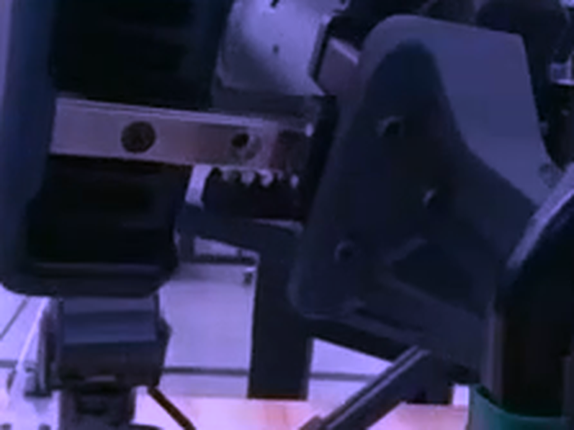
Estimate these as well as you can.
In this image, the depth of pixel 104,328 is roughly 55.1 cm.
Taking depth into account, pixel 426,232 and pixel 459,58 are 3.1 cm apart.
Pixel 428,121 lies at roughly 14.5 cm from the camera.
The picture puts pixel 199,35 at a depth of 14.0 cm.
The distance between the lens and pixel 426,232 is 15.3 cm.
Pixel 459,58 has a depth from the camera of 14.4 cm.
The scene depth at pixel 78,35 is 13.1 cm.
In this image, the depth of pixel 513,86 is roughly 14.7 cm.
